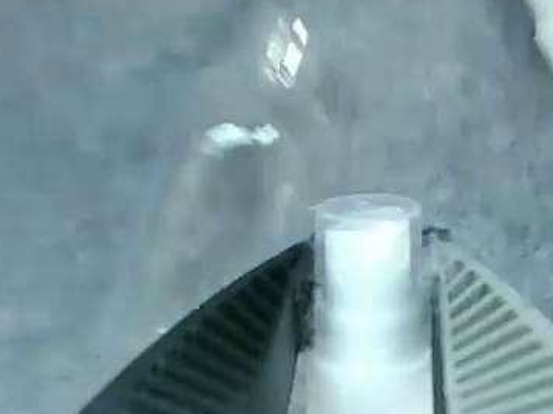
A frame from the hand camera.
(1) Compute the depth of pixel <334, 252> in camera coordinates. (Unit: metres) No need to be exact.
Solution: Approximately 0.12 metres.
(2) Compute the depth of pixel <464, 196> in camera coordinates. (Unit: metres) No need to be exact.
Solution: Approximately 0.17 metres.
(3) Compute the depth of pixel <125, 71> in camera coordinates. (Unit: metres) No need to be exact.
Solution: Approximately 0.18 metres.
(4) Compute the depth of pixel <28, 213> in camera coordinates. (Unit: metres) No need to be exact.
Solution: Approximately 0.19 metres.
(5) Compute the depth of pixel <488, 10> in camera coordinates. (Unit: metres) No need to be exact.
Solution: Approximately 0.16 metres.
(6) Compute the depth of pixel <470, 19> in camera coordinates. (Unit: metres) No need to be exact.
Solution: Approximately 0.16 metres.
